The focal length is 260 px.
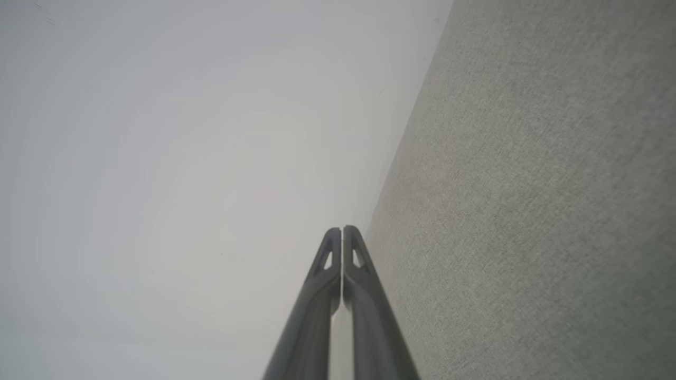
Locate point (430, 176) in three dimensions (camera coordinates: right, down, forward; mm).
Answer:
(94, -14, 263)

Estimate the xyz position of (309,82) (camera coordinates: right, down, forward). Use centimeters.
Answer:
(-5.3, -20.0, 48.5)

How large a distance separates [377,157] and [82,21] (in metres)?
0.55

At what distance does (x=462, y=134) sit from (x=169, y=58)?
0.48 metres

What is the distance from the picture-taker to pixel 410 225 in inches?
11.32

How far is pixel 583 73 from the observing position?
0.430 feet

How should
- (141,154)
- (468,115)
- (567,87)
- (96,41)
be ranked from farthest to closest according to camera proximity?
1. (141,154)
2. (96,41)
3. (468,115)
4. (567,87)

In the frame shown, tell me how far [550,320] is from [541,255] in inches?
1.29

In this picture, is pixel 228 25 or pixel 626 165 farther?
pixel 228 25

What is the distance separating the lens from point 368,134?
0.54 metres

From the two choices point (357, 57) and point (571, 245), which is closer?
point (571, 245)

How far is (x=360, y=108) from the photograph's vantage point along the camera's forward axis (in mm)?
516

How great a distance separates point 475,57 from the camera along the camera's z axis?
22.9cm

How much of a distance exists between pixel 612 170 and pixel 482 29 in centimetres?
17.8

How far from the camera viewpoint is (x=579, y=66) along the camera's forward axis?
0.13m

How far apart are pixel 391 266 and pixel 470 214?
14.5 centimetres

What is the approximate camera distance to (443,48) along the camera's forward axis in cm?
30.5

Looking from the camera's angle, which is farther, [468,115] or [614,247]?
[468,115]

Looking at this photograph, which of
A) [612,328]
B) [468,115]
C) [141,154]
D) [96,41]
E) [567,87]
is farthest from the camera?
[141,154]

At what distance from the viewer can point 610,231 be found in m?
0.11

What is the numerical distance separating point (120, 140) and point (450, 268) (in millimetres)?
591

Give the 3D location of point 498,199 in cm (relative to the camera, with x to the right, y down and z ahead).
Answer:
(10.8, 0.7, 17.3)

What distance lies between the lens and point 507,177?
0.553 ft
